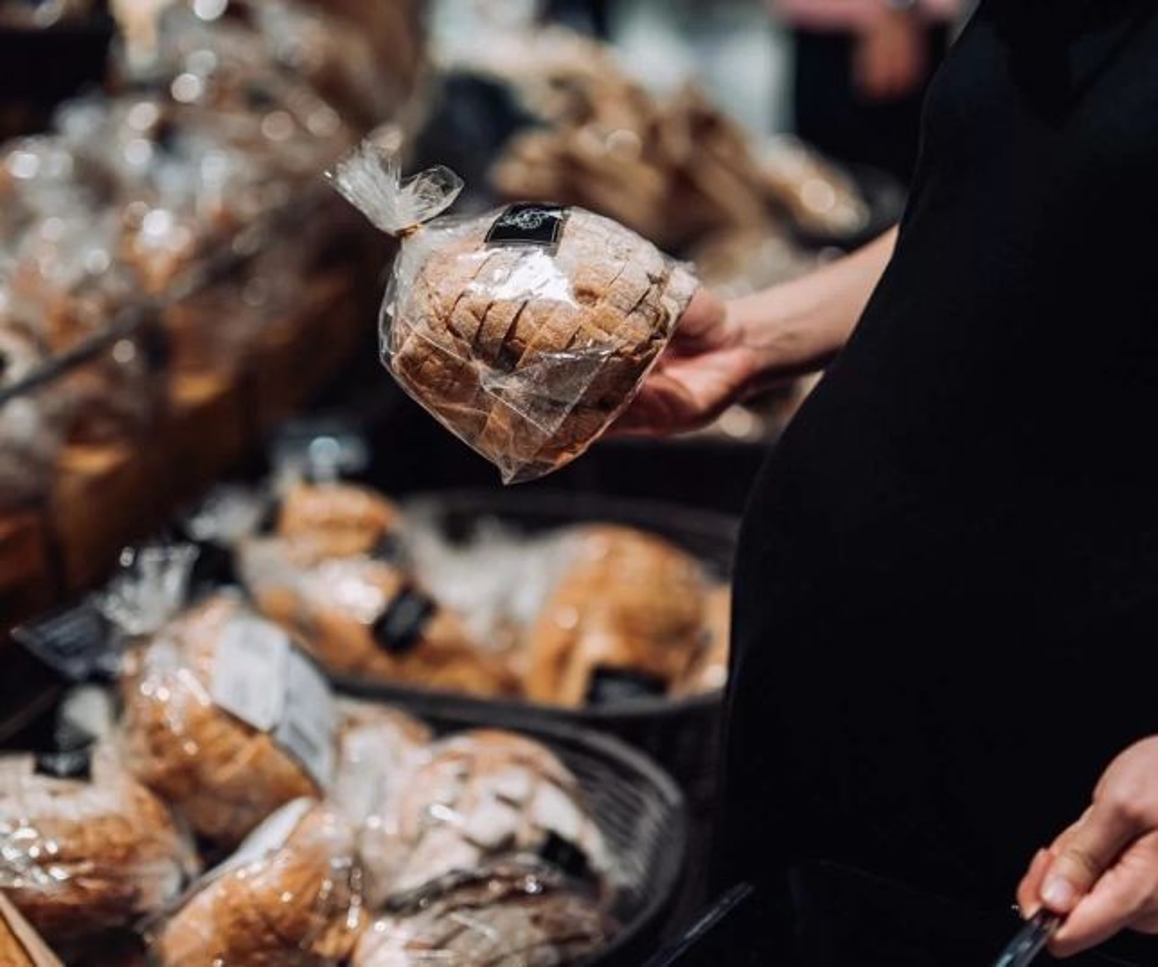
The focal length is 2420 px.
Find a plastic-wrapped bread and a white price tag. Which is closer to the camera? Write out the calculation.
Plastic-wrapped bread: at (516, 315), depth: about 137.2 cm
White price tag: at (310, 719), depth: about 171.9 cm
Depths: 137.2 < 171.9
Closer: plastic-wrapped bread
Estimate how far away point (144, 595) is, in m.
1.763
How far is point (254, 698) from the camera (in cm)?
167.3
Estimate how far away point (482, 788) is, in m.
1.677
